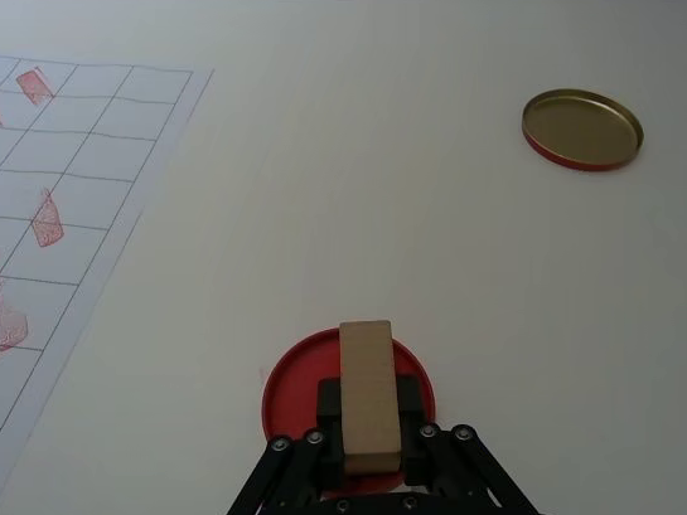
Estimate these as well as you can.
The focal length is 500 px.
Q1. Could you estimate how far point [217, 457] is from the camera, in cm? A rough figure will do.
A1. About 20 centimeters.

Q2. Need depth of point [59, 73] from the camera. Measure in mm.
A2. 327 millimeters from the camera.

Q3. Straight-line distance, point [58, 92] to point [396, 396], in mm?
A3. Just about 293 millimeters.

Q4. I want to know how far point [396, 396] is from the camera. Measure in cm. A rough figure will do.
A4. About 16 centimeters from the camera.

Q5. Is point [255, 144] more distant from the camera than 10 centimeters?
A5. yes

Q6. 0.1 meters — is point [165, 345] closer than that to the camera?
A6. no

